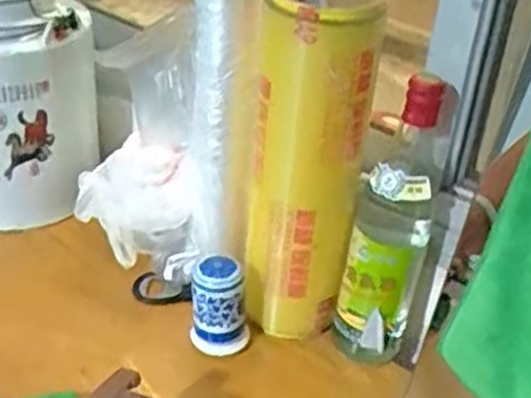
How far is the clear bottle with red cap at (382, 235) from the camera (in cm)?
63.0
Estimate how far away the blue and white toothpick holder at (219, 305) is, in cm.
66.9
